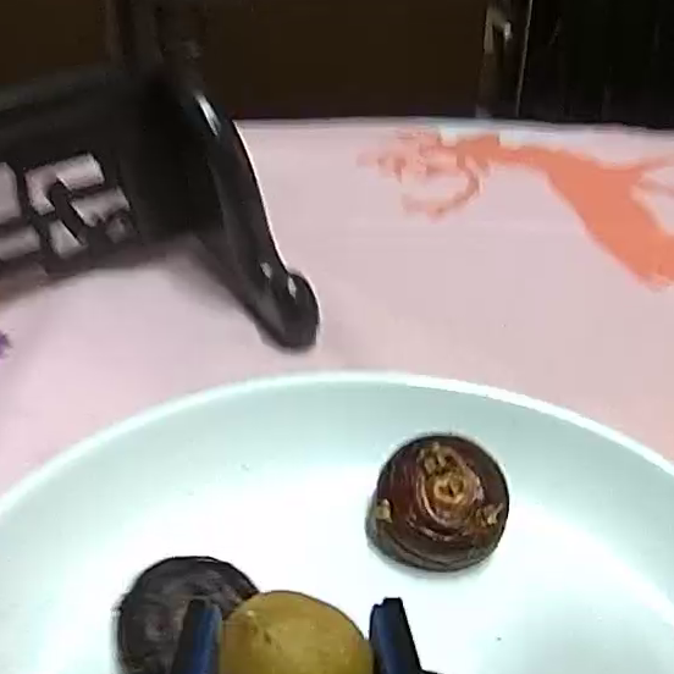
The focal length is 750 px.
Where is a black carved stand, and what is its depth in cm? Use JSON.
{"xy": [90, 169], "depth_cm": 29.0}
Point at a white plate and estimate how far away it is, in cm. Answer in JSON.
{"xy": [585, 625], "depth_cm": 20.0}
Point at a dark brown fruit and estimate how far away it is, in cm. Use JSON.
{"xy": [443, 487], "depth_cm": 20.7}
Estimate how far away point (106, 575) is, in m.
0.197
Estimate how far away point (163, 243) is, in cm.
32.9
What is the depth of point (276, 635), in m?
0.107
